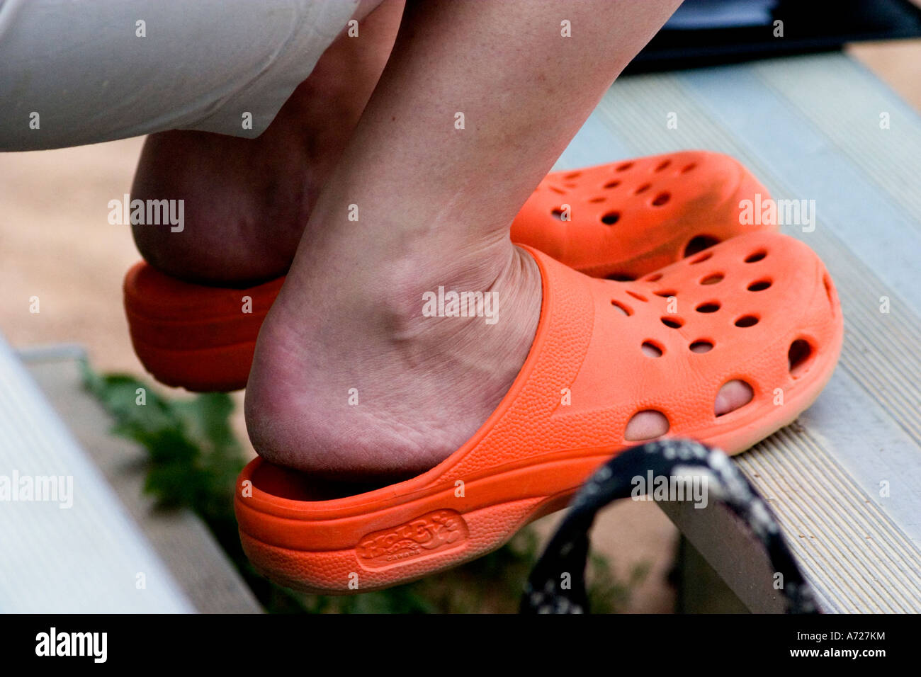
Prompt: Compute the real length of the embossed crocs logo.
A) 1.0 inches
B) 2.4 inches
C) 1.6 inches
Response: C)

Prompt: Whats the length of the orange clog at (585, 243)
A) 3.4 inches
B) 10.8 inches
C) 6.0 inches
Response: B)

Prompt: How far are the orange clog at (585, 243) and the embossed crocs logo at (413, 539) from each other?
A) 12.0 inches
B) 6.8 inches
Response: B)

Prompt: Estimate how far from the lens the orange clog at (585, 243) is.
A) 24.3 inches
B) 14.7 inches
Response: A)

